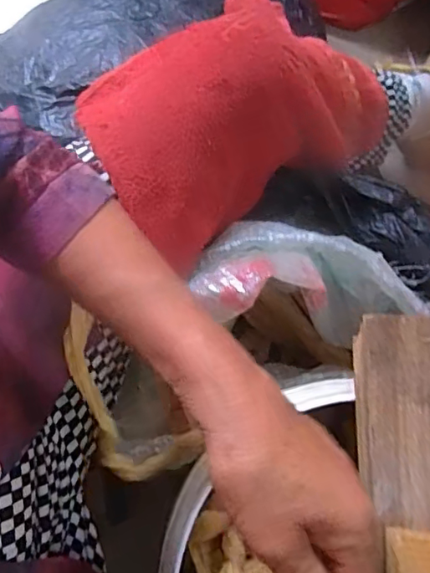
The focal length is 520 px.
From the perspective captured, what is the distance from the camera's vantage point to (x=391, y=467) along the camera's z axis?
1.304 feet

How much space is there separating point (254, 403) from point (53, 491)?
0.212 m

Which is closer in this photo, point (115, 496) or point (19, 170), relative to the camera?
point (19, 170)

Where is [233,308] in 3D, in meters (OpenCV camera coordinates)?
(0.012, 0.014, 0.424)

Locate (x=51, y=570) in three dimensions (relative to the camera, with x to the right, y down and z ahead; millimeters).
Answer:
(-112, 187, 374)

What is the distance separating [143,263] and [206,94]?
195 mm

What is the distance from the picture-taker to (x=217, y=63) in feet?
1.343

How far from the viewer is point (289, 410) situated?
27.6cm

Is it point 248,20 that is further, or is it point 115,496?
point 115,496

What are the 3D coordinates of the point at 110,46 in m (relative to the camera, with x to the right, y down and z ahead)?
(-0.113, -0.258, 0.521)

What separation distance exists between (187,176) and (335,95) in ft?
0.642

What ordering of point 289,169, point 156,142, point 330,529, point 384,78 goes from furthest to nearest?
point 384,78, point 289,169, point 156,142, point 330,529

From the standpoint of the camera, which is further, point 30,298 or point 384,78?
point 384,78

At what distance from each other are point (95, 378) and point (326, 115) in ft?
1.062

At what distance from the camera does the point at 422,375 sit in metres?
0.411

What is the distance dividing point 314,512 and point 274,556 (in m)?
0.027

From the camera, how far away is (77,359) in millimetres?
428

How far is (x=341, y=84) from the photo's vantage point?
1.722 feet

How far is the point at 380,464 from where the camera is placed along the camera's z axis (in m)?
0.397

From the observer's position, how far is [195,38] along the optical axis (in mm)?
434

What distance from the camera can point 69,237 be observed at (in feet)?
0.923

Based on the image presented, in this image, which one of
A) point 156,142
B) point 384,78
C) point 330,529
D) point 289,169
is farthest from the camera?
point 384,78

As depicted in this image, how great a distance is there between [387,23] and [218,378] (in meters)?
0.782
